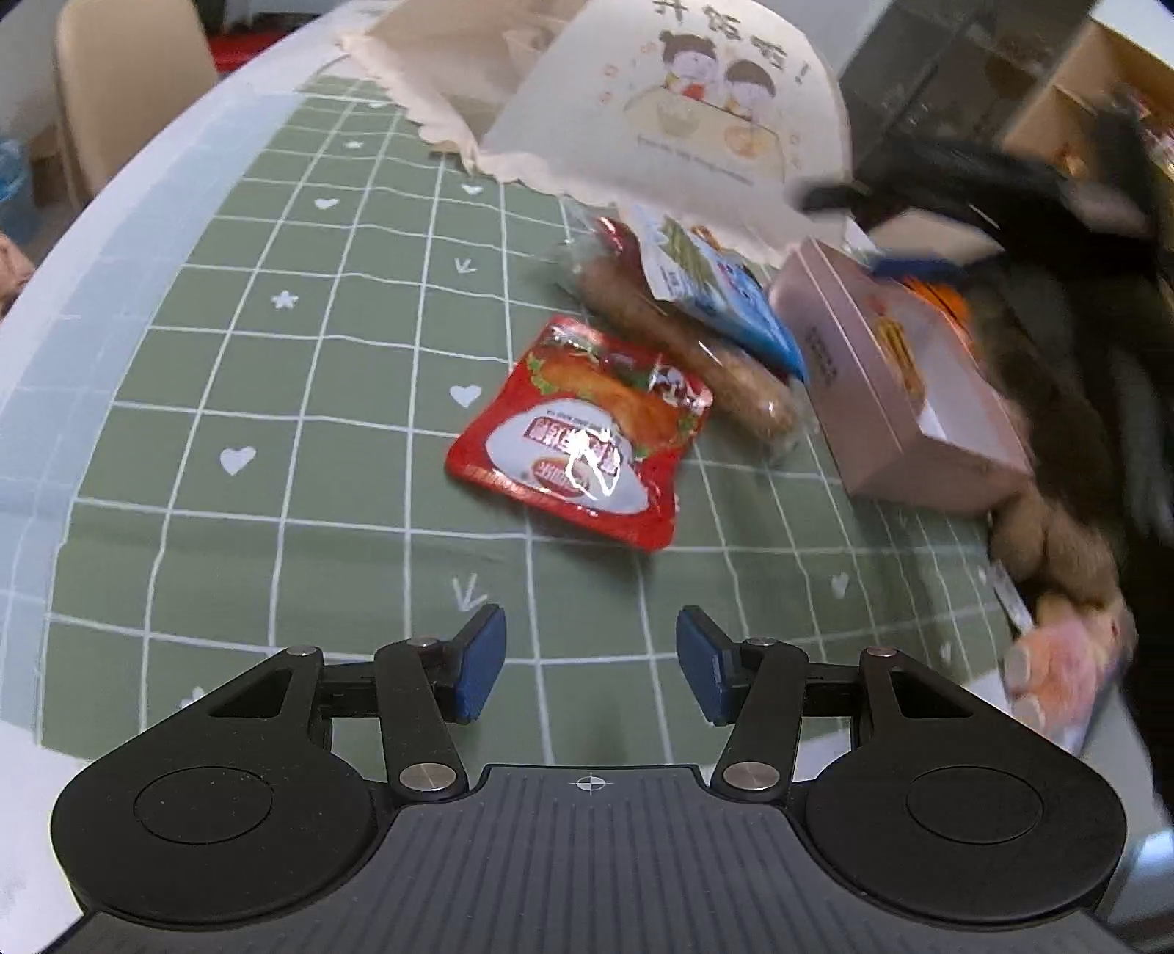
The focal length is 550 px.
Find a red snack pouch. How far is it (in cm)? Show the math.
Location: (585, 435)
Edges: (500, 392), (678, 462)
Size in pixels = sqrt((678 - 500)^2 + (462 - 392)^2) = 191 px
Physical size: about 8.4 cm
Distance from the camera = focal length * physical size / size in pixels = 550 * 8.4 / 191 = 24.2 cm
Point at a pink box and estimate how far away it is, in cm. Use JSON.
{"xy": [955, 455], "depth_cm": 29.0}
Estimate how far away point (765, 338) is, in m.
0.303
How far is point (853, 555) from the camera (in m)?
0.288
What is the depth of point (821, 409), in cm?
34.4
